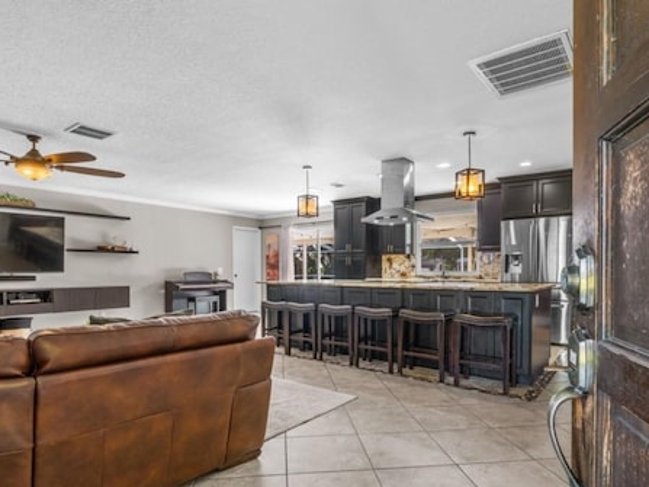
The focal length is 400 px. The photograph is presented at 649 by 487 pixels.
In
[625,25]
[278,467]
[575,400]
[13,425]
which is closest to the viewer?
[625,25]

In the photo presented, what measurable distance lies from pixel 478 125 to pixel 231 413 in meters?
3.15

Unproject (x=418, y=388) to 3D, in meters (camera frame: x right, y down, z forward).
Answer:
(0.88, 1.36, 3.71)

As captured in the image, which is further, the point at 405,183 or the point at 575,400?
the point at 405,183

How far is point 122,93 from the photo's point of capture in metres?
2.96

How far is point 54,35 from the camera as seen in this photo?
2.22m

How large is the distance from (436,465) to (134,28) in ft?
9.66

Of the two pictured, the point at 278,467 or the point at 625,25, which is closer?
the point at 625,25

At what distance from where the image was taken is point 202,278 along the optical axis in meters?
7.65

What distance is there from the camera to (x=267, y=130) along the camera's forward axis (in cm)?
376

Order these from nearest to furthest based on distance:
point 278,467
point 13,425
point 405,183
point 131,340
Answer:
point 13,425
point 131,340
point 278,467
point 405,183

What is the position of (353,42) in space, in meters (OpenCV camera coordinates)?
(0.17, -1.14, 2.31)

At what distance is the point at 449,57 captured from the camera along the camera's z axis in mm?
2475

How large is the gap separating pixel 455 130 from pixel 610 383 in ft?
11.4

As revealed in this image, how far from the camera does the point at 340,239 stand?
731 centimetres

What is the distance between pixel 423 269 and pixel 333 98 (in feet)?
15.5

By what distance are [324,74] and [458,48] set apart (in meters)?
0.84

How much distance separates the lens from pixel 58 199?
20.4 feet

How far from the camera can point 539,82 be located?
2.78 metres

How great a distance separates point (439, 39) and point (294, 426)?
2.67 m

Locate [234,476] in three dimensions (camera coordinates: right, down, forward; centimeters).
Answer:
(-50, 129, 220)

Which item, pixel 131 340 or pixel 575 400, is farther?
pixel 131 340

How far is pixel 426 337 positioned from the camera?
444cm
